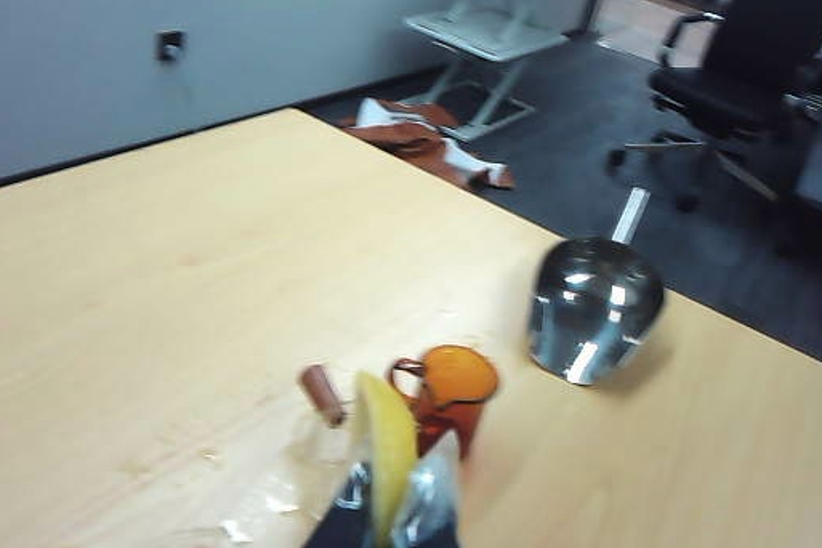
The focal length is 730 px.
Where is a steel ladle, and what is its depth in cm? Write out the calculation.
Position in the image: (595, 305)
Opposite edges: (565, 241), (640, 343)
Span in the image = sqrt((640 - 565)^2 + (343 - 241)^2) = 127 px
Real span: about 12.6 cm
Distance from the camera = focal length * real span / span in the image = 730 * 12.6 / 127 = 72.4 cm
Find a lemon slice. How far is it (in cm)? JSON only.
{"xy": [385, 446], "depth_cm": 9.7}
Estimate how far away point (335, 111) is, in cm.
291.2
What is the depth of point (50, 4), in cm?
176.3
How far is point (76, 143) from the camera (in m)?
2.003
